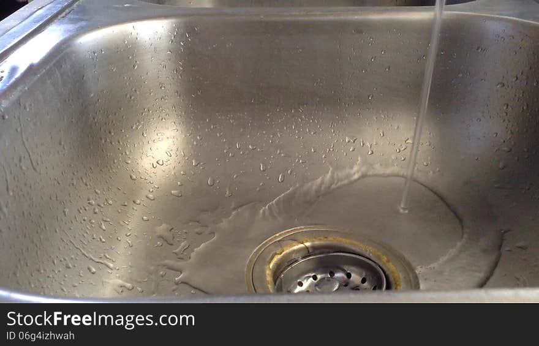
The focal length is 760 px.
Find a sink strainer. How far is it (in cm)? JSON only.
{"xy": [326, 264], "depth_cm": 50.9}
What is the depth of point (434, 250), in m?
0.499
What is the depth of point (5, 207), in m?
0.411
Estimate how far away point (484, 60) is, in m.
0.537
